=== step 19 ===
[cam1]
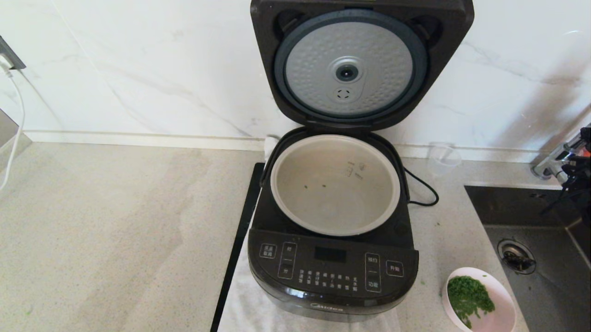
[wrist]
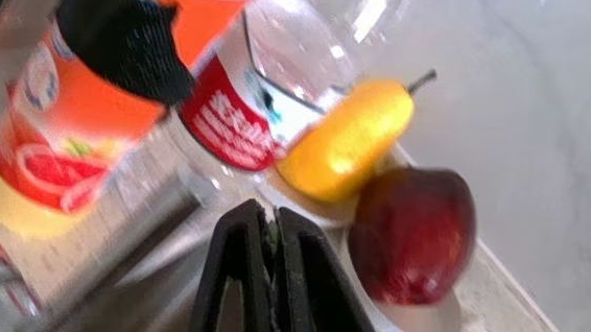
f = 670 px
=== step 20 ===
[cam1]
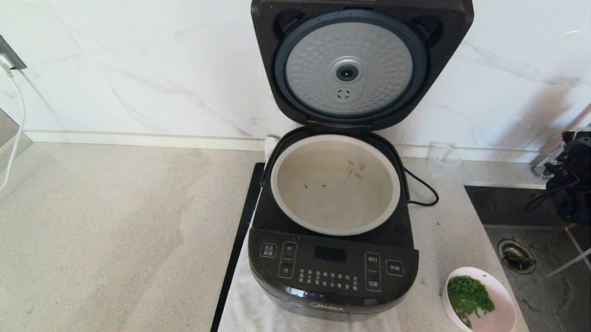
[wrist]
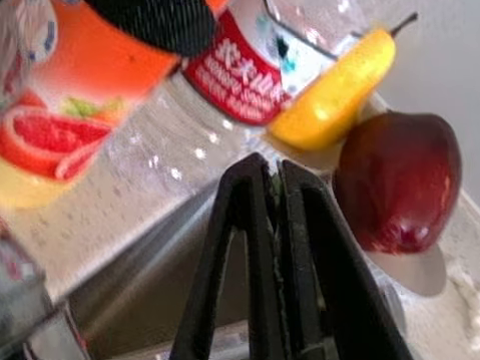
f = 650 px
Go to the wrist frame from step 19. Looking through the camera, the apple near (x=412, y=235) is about 39.0 centimetres away.
